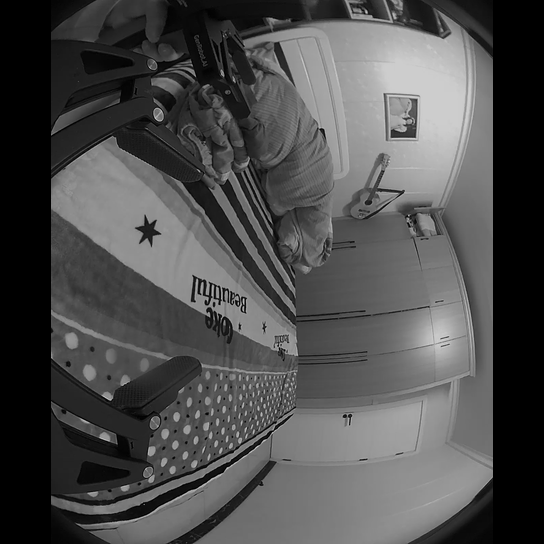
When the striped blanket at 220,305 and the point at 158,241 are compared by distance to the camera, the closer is the point at 158,241.
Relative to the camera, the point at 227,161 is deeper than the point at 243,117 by 26.7 cm.
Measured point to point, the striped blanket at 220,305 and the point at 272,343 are 46.0 cm apart.
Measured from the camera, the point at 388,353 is 168.6 cm away.
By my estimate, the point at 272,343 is 87.7 cm from the camera.
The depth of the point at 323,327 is 204.5 cm.
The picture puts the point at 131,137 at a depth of 6.1 cm.
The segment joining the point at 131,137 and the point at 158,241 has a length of 29.3 cm.
